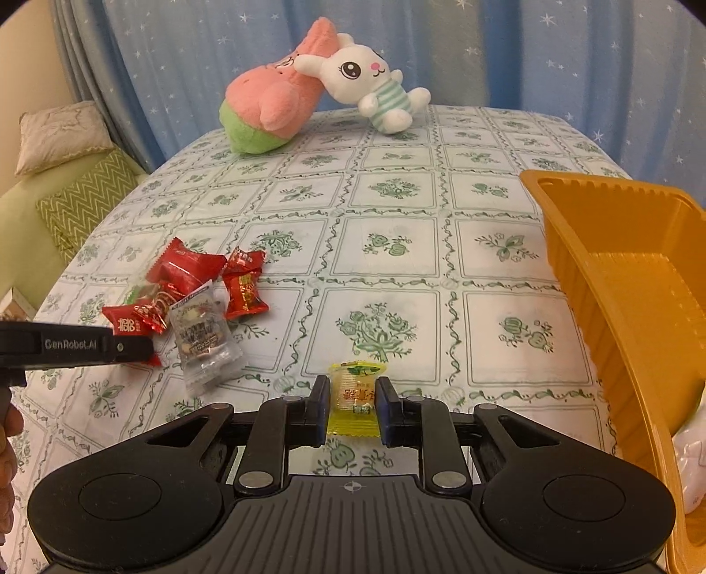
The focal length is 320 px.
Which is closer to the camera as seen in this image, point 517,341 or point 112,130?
point 517,341

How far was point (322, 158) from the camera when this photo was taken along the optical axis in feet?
1.329

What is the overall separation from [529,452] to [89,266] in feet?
1.570

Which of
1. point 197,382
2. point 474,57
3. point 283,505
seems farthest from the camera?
point 474,57

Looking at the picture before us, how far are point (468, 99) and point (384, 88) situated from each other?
254 millimetres

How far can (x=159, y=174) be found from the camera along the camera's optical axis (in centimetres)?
50.2

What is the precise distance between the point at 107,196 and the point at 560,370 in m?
1.315

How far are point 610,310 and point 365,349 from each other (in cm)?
14.4

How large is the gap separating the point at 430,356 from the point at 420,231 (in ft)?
0.410

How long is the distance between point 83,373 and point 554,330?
0.381 m

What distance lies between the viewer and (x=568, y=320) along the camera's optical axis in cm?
19.4

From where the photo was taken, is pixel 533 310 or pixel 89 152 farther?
pixel 89 152

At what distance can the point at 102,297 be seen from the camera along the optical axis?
28.7 cm

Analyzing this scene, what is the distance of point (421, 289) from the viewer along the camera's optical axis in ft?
0.761

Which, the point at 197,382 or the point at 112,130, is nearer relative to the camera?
the point at 197,382

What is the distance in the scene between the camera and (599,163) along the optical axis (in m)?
0.340

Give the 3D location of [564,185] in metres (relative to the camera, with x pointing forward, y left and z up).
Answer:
(0.206, -0.165, 0.093)

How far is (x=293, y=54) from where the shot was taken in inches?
15.86

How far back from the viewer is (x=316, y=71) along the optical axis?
37.8 centimetres

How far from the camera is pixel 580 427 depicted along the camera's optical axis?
146 mm

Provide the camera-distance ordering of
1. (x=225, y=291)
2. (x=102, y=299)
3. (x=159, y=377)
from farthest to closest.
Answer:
(x=102, y=299), (x=225, y=291), (x=159, y=377)

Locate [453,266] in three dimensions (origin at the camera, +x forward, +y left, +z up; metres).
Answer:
(0.243, -0.077, 0.030)

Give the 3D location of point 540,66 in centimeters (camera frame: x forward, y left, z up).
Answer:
(46.9, -39.5, 50.0)
